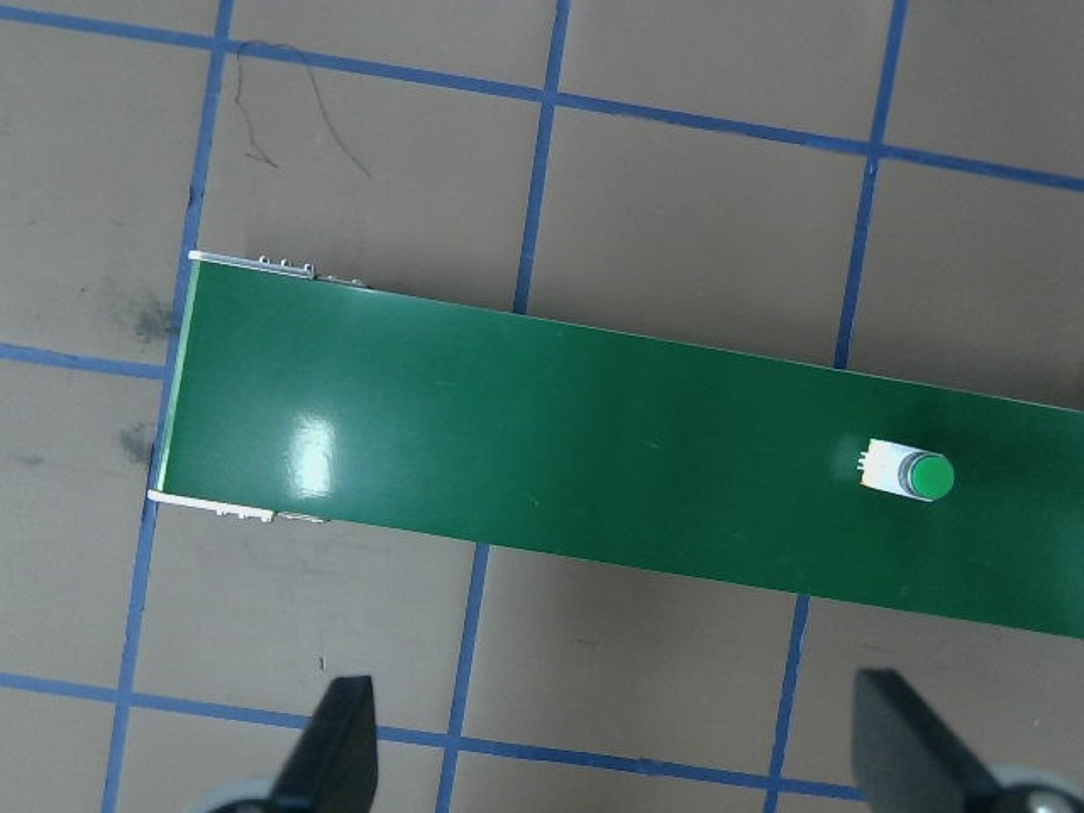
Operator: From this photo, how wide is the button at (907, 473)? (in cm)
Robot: I'd estimate 3.0cm.
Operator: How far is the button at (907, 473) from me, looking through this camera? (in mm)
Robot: The depth is 472mm.
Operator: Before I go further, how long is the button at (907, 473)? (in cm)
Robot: Around 6.1cm, longest side.
